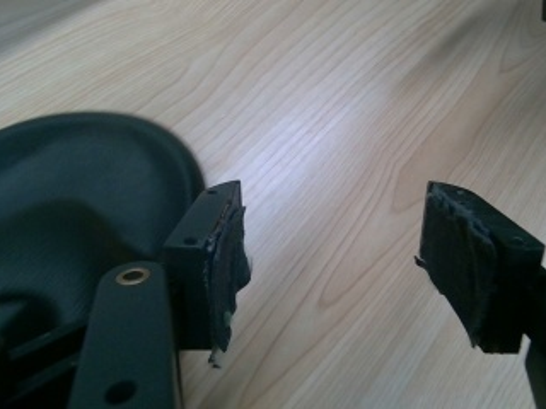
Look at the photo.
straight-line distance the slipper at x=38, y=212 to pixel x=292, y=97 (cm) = 12.8
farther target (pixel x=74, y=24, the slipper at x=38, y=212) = pixel x=74, y=24
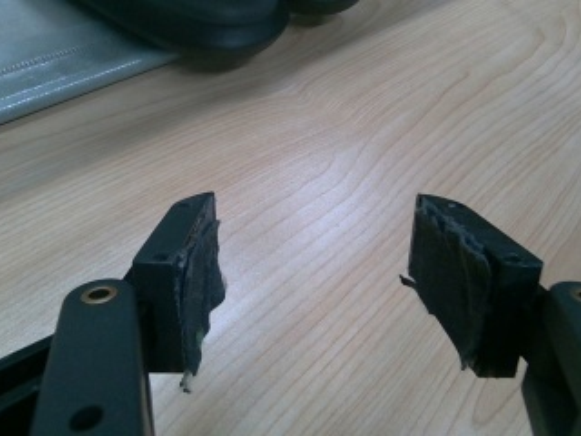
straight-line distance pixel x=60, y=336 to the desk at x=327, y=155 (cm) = 17.9
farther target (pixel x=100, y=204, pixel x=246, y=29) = pixel x=246, y=29
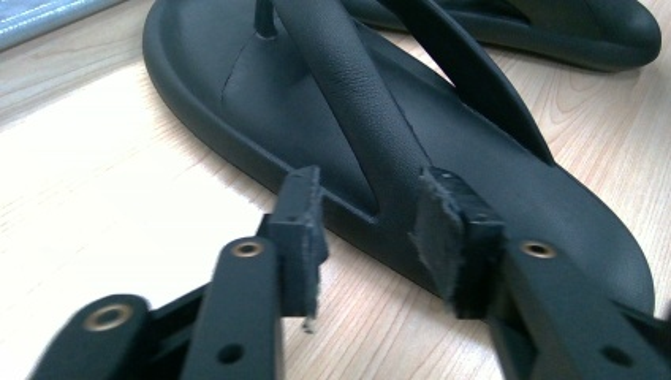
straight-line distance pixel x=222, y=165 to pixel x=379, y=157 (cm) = 7.9
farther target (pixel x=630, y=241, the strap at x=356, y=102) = pixel x=630, y=241
